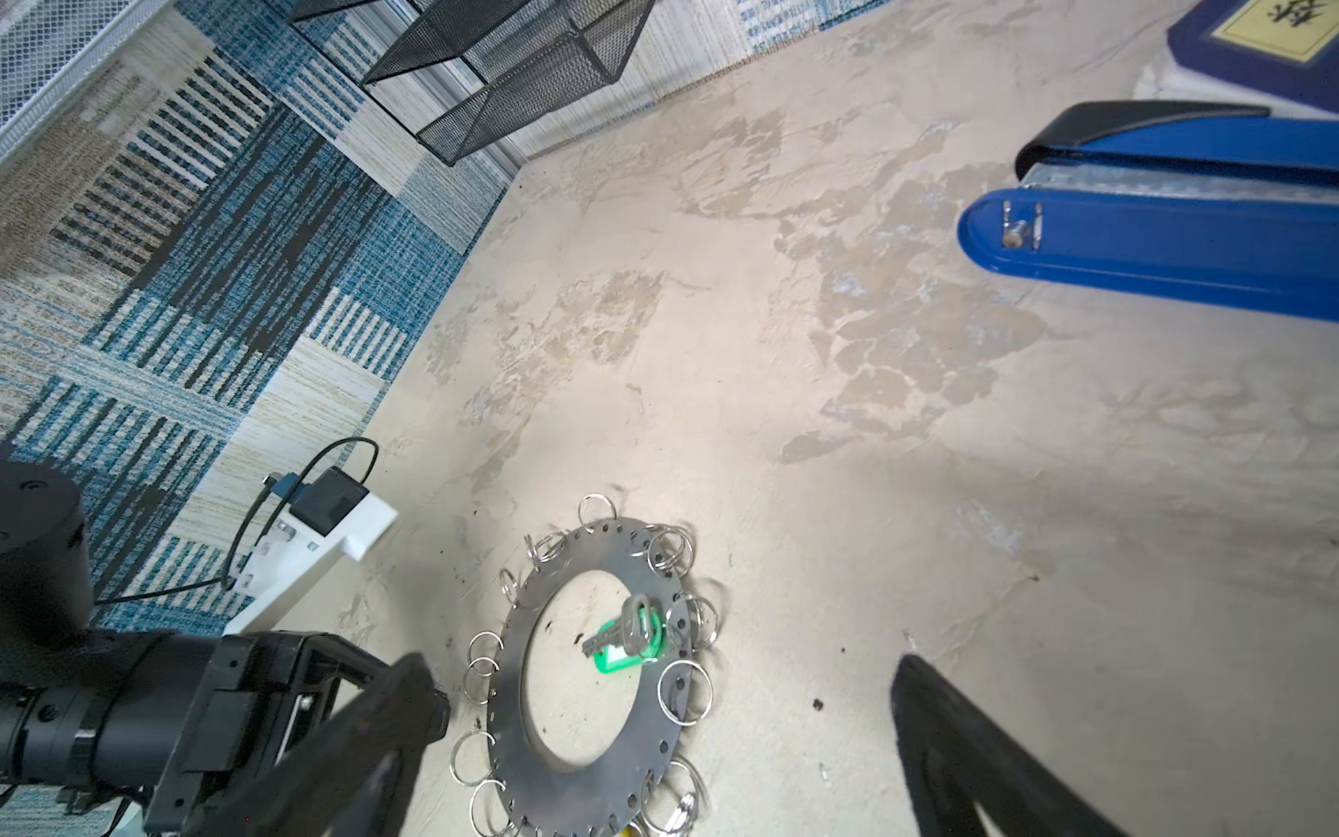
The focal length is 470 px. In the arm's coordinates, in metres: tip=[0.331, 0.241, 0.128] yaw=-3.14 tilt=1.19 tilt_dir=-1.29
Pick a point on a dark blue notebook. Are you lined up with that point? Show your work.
Dark blue notebook: pixel (1220, 39)
Spot straight below the gripper: (837, 725)
Offset right in the picture ~ 0.198 m
Offset up in the picture ~ 0.193 m
Picture right, in the arm's axes = (cos(yaw), sin(yaw)) = (cos(-3.14), sin(-3.14)) = (-1.000, -0.002)
Picture up, in the arm's axes = (-sin(yaw), cos(yaw)) = (0.002, -1.000)
Move = offset right * picture right + offset up * picture up = 0.198 * (-1.000, -0.002) + 0.193 * (0.002, -1.000) = (-0.198, -0.193) m
Goal = tip + move = (0.331, 0.241) + (-0.198, -0.193) = (0.133, 0.048) m
Length of the move = sqrt((-0.198)**2 + (-0.193)**2) = 0.277 m
Lined up (within 0.02 m)? 0.277 >= 0.02, so no
